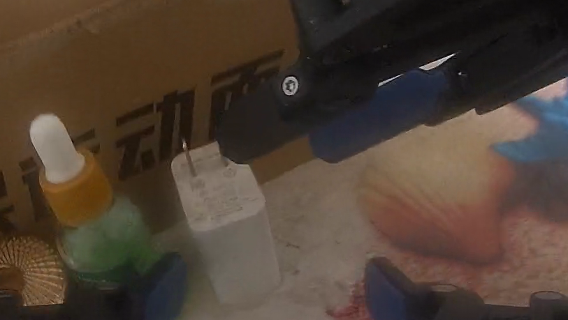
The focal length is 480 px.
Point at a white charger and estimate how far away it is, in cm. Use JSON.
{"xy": [222, 197], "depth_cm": 16.3}
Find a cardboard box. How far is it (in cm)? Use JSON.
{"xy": [130, 24], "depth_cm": 14.9}
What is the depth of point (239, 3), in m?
0.17
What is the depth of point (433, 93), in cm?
14.7
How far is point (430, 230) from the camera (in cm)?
19.9
